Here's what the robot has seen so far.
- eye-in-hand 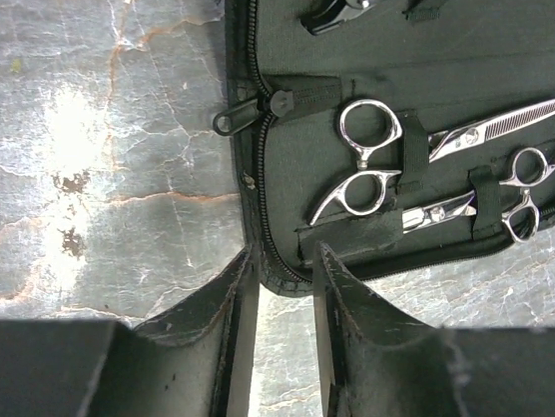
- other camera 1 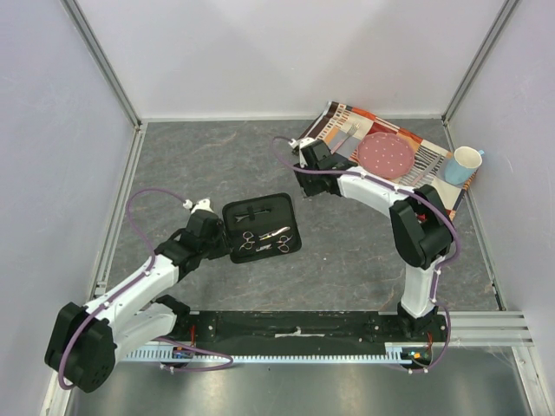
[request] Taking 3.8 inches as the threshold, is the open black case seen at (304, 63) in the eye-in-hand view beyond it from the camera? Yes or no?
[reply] Yes
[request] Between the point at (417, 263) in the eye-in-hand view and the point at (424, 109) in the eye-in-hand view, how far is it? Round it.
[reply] Approx. 3 inches
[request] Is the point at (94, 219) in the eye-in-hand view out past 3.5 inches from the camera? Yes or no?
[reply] Yes
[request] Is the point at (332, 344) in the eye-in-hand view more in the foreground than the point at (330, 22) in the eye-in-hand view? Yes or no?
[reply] Yes
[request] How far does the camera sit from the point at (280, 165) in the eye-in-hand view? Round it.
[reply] Approx. 7 inches
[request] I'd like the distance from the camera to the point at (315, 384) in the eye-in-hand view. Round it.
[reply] Approx. 9 inches
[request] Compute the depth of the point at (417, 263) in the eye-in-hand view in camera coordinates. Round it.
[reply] Approx. 9 inches
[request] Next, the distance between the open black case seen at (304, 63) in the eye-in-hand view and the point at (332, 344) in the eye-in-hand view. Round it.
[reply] Approx. 5 inches
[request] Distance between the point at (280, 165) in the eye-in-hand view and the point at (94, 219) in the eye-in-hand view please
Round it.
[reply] Approx. 3 inches
